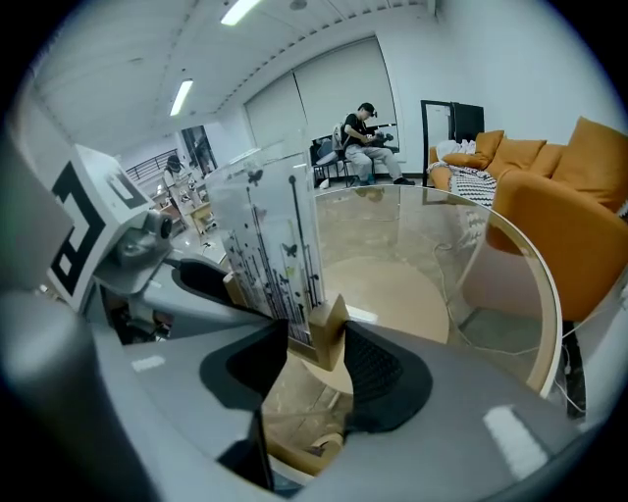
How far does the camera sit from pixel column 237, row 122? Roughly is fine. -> 10 ft
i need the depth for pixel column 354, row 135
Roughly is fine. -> 5 ft
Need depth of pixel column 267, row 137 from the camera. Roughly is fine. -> 10 ft
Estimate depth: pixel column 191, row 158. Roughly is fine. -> 16 ft
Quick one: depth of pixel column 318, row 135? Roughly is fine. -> 8 ft
